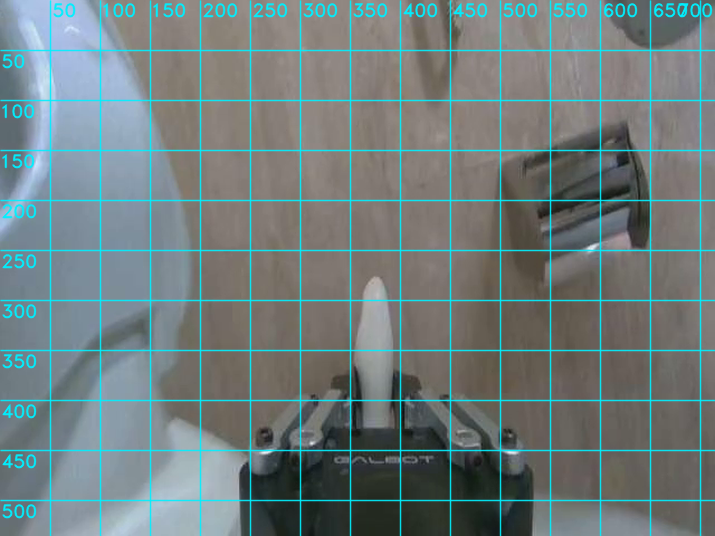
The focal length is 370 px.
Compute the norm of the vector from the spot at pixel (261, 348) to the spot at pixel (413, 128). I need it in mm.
About 345 millimetres.
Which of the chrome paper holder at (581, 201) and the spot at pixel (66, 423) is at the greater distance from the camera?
The chrome paper holder at (581, 201).
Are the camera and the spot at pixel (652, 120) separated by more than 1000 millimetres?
No.
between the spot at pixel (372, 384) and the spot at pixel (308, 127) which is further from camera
The spot at pixel (308, 127).
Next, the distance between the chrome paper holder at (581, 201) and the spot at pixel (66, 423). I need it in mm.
About 525 millimetres.
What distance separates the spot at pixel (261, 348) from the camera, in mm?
About 577 millimetres.
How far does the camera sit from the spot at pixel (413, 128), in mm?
About 541 millimetres.
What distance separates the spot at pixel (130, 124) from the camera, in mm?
About 247 millimetres.
